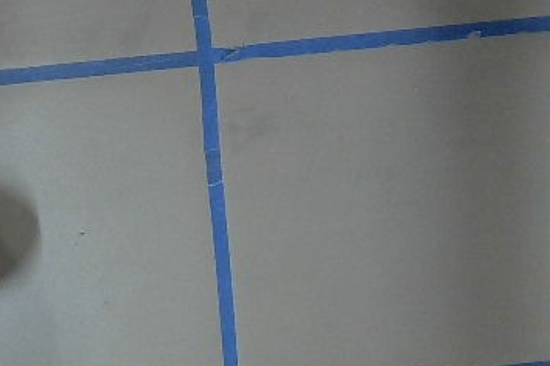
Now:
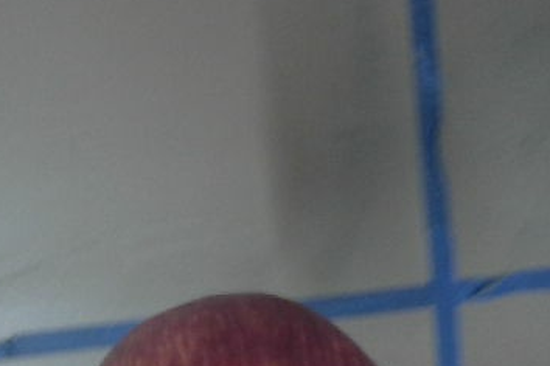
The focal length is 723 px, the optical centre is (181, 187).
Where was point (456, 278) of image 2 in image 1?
[211, 48]
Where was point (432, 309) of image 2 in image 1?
[198, 66]
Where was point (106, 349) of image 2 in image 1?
out of view
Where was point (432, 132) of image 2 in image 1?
out of view
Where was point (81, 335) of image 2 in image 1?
out of view
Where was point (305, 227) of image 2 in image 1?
[118, 12]
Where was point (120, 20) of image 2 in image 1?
out of view
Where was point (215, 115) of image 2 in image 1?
out of view
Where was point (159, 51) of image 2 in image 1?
out of view
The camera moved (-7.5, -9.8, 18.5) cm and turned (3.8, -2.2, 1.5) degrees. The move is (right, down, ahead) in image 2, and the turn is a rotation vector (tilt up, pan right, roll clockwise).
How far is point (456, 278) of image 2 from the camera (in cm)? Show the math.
Same point in image 1: (211, 48)
Lens distortion: small
Without the rotation = (211, 48) rotated by (-3.8, 2.2, -1.5) degrees = (235, 96)
Disparity in x = 235 − 456 = -221 px
Pixels from centre = 235 − 181 = 54 px
Depth = (focal length × move right − pixels from centre × move ahead) ÷ disparity = (723 × (-7.5) − 54 × 18.5) ÷ (-221) = (-5422.5 − 999) ÷ (-221) = -6421.5 ÷ (-221) = 29.1 cm
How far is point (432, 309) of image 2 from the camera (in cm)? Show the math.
Same point in image 1: (198, 66)
Lens distortion: small
Without the rotation = (198, 66) rotated by (-3.8, 2.2, -1.5) degrees = (223, 114)
Disparity in x = 223 − 432 = -209 px
Pixels from centre = 223 − 181 = 42 px
Depth = (focal length × move right − pixels from centre × move ahead) ÷ disparity = (723 × (-7.5) − 42 × 18.5) ÷ (-209) = (-5422.5 − 777) ÷ (-209) = -6199.5 ÷ (-209) = 29.7 cm
